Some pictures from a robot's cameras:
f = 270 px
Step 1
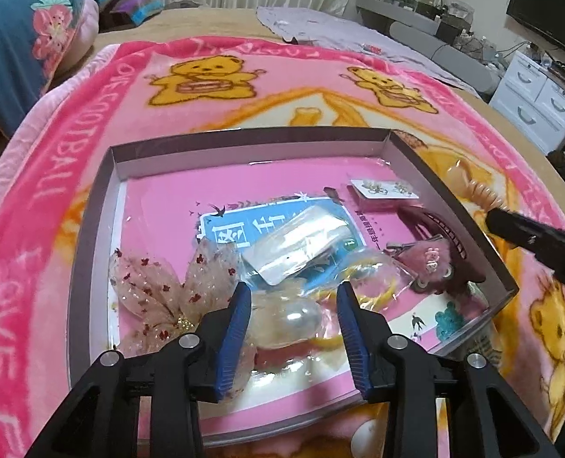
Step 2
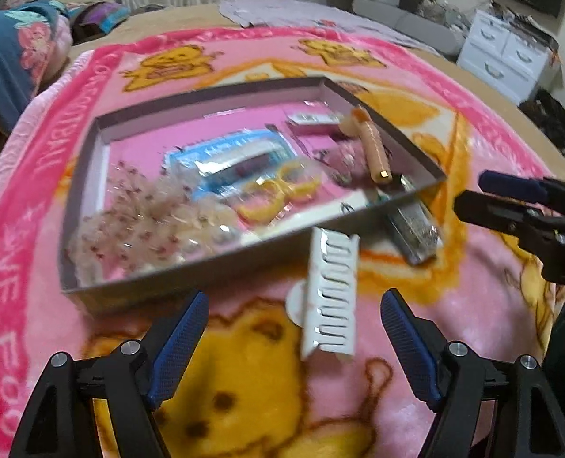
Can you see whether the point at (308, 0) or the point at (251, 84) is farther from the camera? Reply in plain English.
Of the two, the point at (308, 0) and the point at (251, 84), the farther is the point at (308, 0).
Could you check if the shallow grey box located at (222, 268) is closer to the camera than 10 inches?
yep
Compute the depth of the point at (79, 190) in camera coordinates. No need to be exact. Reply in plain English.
The depth of the point at (79, 190) is 7 inches.
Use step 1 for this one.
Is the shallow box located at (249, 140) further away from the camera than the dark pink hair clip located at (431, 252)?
yep
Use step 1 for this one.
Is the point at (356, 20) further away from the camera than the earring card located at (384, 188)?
yep
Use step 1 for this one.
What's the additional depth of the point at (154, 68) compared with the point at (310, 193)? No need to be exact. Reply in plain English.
Along the optical axis, the point at (154, 68) is offset behind the point at (310, 193) by 6 inches.
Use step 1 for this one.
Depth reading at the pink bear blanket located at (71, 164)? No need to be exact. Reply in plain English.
Measured from the camera, the pink bear blanket located at (71, 164) is 9 inches away.
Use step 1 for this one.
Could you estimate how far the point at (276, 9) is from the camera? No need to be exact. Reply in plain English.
Relative to the camera, the point at (276, 9) sits at a depth of 45 inches.
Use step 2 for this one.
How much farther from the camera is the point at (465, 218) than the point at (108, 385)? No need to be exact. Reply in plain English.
Depth-wise, the point at (465, 218) exceeds the point at (108, 385) by 3 inches.
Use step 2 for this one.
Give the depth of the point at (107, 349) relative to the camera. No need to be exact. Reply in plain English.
The camera sees the point at (107, 349) at a depth of 5 inches.
